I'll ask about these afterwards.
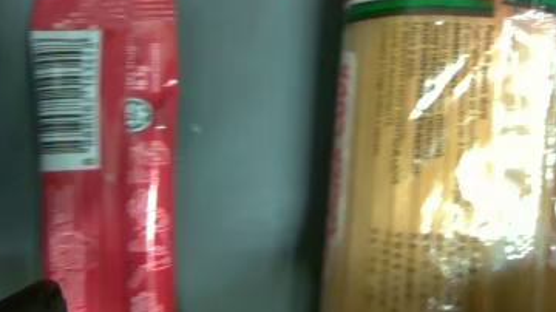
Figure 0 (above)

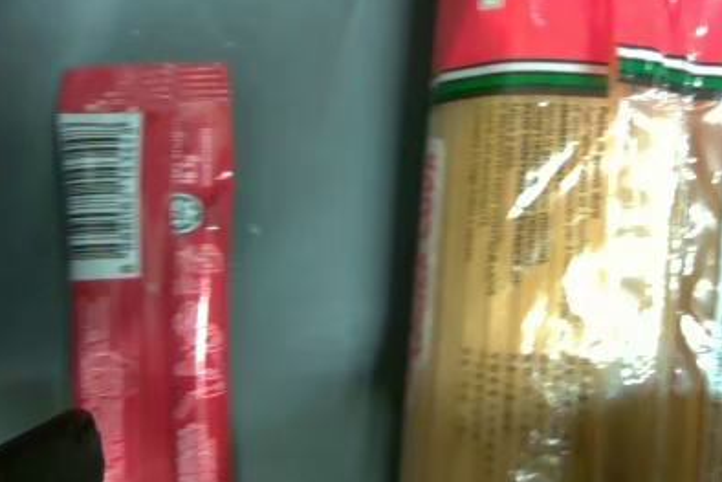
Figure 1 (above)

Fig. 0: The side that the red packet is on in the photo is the left.
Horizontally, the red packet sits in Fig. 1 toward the left.
